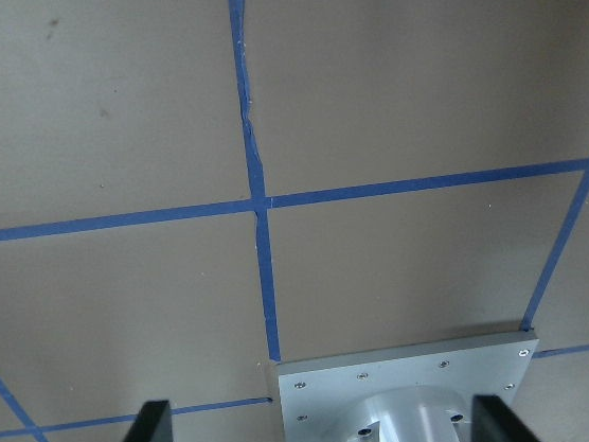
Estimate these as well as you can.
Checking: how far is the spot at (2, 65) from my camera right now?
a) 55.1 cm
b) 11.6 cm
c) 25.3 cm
c)
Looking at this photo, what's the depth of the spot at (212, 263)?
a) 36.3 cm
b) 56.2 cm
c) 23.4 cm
a)
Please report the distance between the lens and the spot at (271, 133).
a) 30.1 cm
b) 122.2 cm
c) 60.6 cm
a)
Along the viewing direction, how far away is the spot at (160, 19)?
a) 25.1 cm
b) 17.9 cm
a)
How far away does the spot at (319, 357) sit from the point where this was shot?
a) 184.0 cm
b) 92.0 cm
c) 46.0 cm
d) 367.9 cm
c)
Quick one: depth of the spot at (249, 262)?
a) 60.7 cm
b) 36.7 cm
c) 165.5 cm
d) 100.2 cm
b)
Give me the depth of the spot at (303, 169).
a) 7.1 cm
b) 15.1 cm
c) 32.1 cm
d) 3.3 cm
c)
